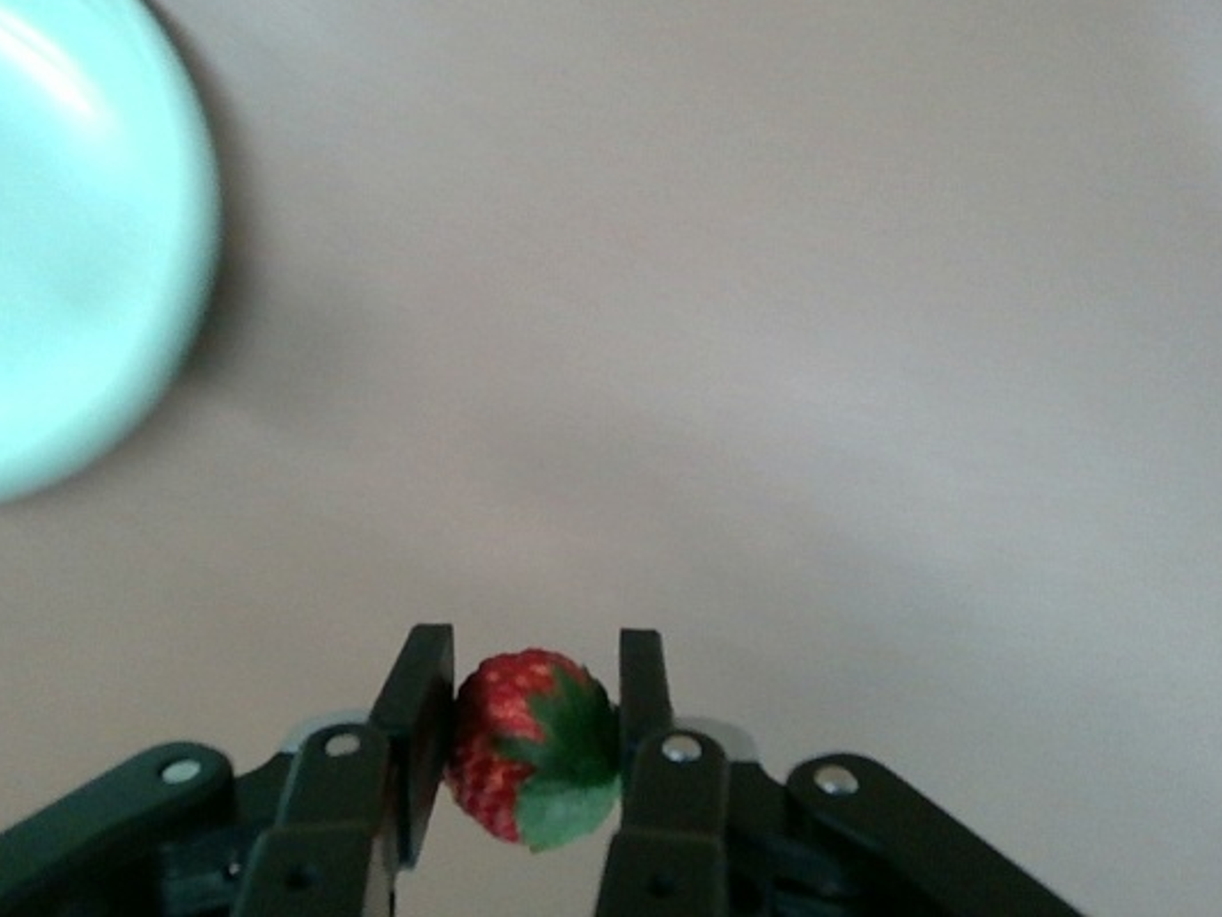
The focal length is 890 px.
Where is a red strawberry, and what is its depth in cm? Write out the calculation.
Location: (533, 755)
Endpoints: (531, 649), (531, 849)
Size in pixels = 849 - 649 = 200 px
Real size ≈ 3.1 cm
Depth = focal length · real size / size in pixels = 890 · 3.1 / 200 = 13.8 cm
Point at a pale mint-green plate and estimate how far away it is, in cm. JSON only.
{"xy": [35, 205], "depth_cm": 29.2}
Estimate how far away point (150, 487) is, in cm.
31.2
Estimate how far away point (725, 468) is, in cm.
32.8
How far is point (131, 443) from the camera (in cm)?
31.0
